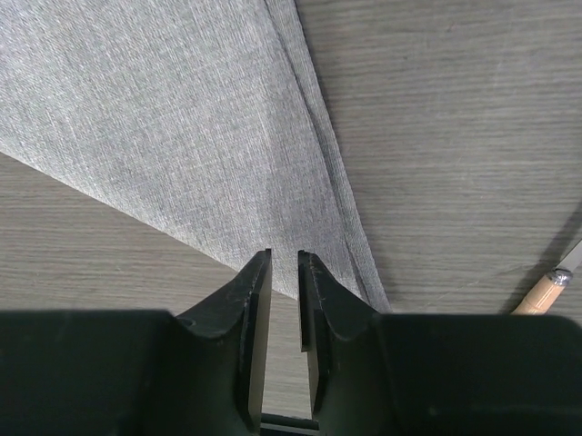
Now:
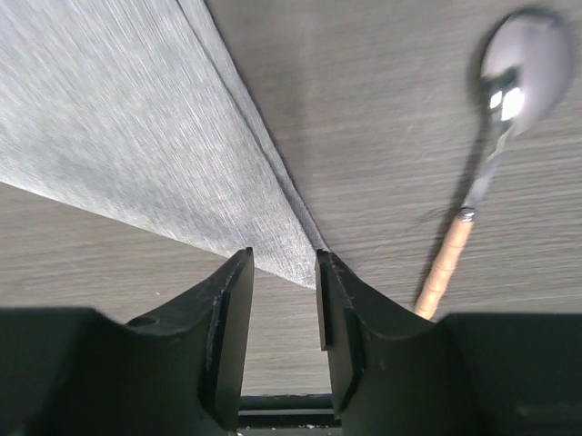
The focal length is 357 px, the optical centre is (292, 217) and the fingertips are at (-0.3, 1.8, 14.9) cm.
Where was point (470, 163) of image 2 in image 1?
[571, 221]
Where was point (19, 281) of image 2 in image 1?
[62, 274]
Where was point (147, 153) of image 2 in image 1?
[206, 166]
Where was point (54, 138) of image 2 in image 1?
[110, 139]
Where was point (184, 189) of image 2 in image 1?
[235, 212]
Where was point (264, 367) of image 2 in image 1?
[298, 391]
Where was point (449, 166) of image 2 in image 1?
[547, 221]
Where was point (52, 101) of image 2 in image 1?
[114, 99]
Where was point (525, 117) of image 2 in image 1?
out of view
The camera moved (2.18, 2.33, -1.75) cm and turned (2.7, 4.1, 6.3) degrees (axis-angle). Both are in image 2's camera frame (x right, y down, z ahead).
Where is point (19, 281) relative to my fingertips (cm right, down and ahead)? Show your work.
Same point in image 1: (62, 274)
Lens distortion: small
With the camera's turn undone = (62, 274) rotated by (-2.7, -4.1, -6.3) degrees = (31, 323)
Shift in y = 323 − 281 = 42 px
Pixels from centre = 323 − 217 = 106 px
Depth = (focal length × move down − pixels from centre × move ahead) ÷ shift = (357 × 2.33 − 106 × (-1.75)) ÷ 42 = (831.81 − (-185.5)) ÷ 42 = 1017.31 ÷ 42 = 24.2 cm
Right of the camera ≈ -18.7 cm
Down from the camera ≈ 4.4 cm
Offset = (right, down, depth) − fingertips = (-18.7, 4.4, 24.2) − (-0.3, 1.8, 14.9) = (-18.4, 2.6, 9.3) cm
Between the fingers? no
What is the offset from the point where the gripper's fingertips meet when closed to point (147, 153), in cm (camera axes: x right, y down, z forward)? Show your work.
Same point in image 1: (206, 166)
Lens distortion: small
With the camera's turn undone = (206, 166) rotated by (-2.7, -4.1, -6.3) degrees = (175, 193)
Shift in y = 193 − 153 = 40 px
Pixels from centre = 193 − 217 = -24 px
Depth = (focal length × move down − pixels from centre × move ahead) ÷ shift = (357 × 2.33 − (-24) × (-1.75)) ÷ 40 = (831.81 − 42) ÷ 40 = 789.81 ÷ 40 = 19.7 cm
Right of the camera = (x − centre x) × depth ÷ focal length = (147 − 292) × 19.7 ÷ 357 = -8.0 cm
Down from the camera = (y − centre y) × depth ÷ focal length = (153 − 217) × 19.7 ÷ 357 = -3.5 cm
Offset = (right, down, depth) − fingertips = (-8.0, -3.5, 19.7) − (-0.3, 1.8, 14.9) = (-7.7, -5.3, 4.8) cm
Between the fingers? no
